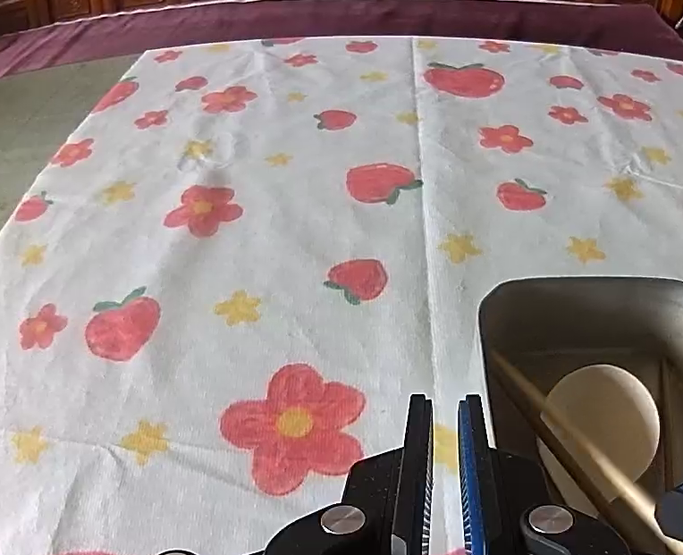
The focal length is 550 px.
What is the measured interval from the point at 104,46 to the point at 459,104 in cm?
85.0

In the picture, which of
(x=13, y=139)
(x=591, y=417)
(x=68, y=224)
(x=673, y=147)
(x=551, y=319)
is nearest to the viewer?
(x=591, y=417)

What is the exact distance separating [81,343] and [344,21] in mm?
835

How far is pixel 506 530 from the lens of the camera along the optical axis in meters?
0.08

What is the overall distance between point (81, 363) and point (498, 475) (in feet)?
0.87

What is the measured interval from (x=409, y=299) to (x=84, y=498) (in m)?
0.20

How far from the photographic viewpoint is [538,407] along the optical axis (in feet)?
0.73

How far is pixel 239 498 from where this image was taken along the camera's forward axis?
0.749ft

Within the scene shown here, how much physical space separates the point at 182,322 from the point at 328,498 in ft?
0.44

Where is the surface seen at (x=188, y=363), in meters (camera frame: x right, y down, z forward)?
(-0.083, 0.045, 0.284)

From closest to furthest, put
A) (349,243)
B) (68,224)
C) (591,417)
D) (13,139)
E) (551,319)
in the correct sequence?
(591,417), (551,319), (349,243), (68,224), (13,139)

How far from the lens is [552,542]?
7.0 centimetres

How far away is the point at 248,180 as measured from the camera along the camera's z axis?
39.8cm

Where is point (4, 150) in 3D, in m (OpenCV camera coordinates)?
(-0.357, -0.126, 0.483)

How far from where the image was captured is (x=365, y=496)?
90 mm

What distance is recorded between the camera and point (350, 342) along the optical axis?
11.28 inches

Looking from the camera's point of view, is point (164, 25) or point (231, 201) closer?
point (231, 201)

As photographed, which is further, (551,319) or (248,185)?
(248,185)

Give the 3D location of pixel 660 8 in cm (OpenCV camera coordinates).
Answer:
(71.8, -64.4, 101.8)

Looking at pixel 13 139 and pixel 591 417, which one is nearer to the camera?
pixel 591 417

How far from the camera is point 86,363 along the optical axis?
0.943 ft

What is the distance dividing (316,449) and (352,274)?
0.370 feet

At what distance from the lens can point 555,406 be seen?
0.22 meters
